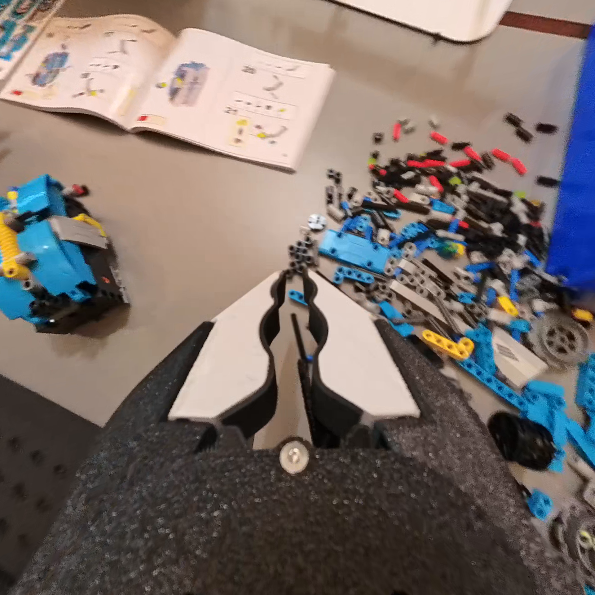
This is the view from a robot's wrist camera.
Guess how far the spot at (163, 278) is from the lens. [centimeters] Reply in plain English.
The camera is separated from the spot at (163, 278) by 23 centimeters.
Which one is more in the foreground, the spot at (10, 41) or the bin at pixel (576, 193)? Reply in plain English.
Measured from the camera, the closer of the spot at (10, 41) and the bin at pixel (576, 193) is the bin at pixel (576, 193).
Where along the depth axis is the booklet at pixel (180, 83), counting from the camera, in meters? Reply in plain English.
The z-distance from the camera to the booklet at pixel (180, 83) is 0.26 meters.
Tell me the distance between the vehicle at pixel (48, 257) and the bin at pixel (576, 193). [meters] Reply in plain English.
The real-world distance between the vehicle at pixel (48, 257) and the bin at pixel (576, 193) is approximately 0.39 meters.
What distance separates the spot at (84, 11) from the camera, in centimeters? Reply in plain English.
Looking through the camera, the spot at (84, 11) is about 31 centimeters away.
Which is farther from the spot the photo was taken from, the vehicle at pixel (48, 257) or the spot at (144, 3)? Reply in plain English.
As for the vehicle at pixel (48, 257) and the spot at (144, 3), the farther away is the spot at (144, 3).
